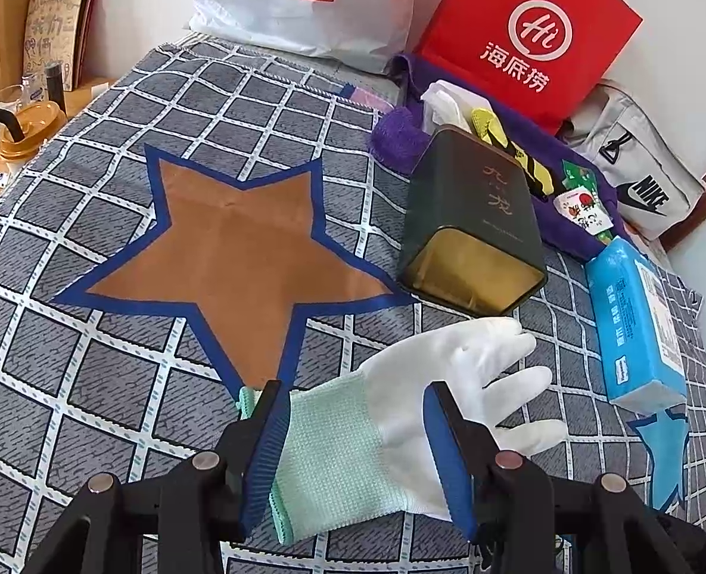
Point (x=377, y=377) is at a depth of 0.18 metres.
Point (x=108, y=214) sits 0.17 metres from the camera.
Subtracting the depth of point (x=120, y=441) from that of point (x=277, y=120) gives 0.15 metres.
Between point (x=240, y=11) and point (x=173, y=73), the one closer to the camera is point (x=173, y=73).
